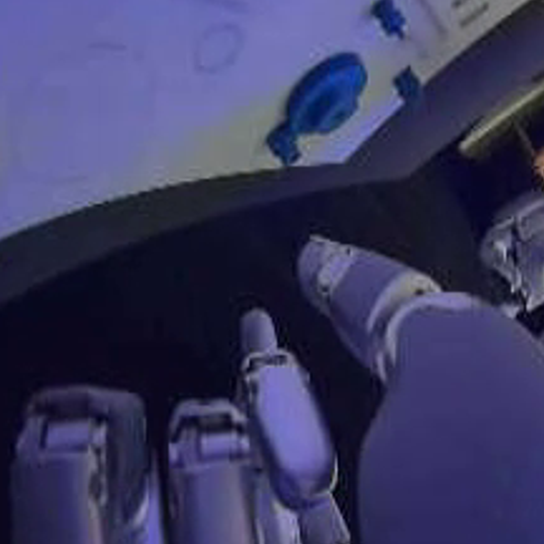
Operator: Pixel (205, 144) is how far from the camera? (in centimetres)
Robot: 21.5
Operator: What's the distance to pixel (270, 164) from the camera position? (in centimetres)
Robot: 29.3
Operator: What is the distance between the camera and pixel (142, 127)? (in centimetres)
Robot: 16.6
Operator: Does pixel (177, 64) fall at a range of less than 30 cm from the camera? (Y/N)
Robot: Y.
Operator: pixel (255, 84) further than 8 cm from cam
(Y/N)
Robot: Y.
